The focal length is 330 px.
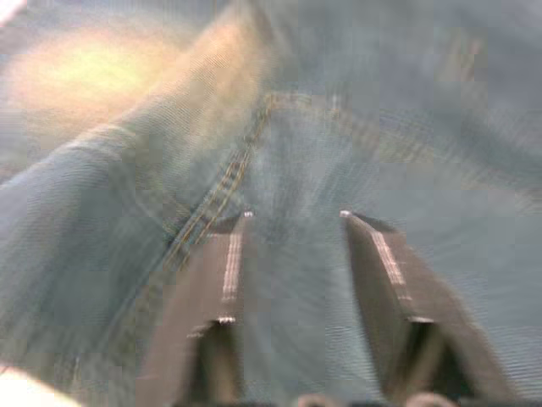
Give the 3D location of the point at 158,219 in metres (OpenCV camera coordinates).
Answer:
(-0.043, 0.007, 0.129)

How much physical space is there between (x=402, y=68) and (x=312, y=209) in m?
0.094

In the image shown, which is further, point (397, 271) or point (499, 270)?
point (499, 270)

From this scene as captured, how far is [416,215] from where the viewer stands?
0.148 meters

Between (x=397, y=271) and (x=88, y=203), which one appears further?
(x=88, y=203)

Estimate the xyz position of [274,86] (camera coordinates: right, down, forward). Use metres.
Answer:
(0.003, -0.062, 0.182)

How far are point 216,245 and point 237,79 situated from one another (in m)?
0.131

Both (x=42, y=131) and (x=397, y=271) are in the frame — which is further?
(x=42, y=131)

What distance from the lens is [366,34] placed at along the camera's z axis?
0.191 meters

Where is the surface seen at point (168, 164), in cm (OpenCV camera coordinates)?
(-4.7, -1.7, 15.6)

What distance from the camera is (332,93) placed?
0.178 metres

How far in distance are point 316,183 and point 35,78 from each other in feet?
0.595

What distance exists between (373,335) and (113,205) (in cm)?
10.2

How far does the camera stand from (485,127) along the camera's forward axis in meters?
0.160

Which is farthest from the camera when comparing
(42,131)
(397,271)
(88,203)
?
(42,131)

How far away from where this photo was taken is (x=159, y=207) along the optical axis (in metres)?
0.137

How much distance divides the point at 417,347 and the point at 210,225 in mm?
91

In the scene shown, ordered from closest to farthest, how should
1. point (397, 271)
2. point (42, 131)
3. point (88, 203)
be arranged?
1. point (397, 271)
2. point (88, 203)
3. point (42, 131)

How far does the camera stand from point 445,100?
0.166 meters

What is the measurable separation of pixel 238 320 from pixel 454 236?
0.117 m

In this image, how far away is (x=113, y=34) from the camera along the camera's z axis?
8.43 inches

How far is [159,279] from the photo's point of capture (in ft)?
0.393

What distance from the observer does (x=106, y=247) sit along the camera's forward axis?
0.119 metres
